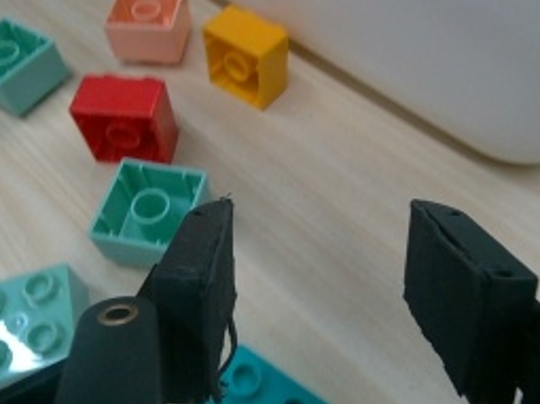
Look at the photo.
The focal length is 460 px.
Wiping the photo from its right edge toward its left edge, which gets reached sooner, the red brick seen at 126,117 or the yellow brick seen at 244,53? the yellow brick
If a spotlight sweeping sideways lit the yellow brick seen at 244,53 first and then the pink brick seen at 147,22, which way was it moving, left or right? left
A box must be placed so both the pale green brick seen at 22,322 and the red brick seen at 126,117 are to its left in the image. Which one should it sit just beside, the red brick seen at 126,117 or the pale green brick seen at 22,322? the red brick
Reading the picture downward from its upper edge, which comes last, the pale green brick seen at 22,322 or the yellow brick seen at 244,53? the pale green brick
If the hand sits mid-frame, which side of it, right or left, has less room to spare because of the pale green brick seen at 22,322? left
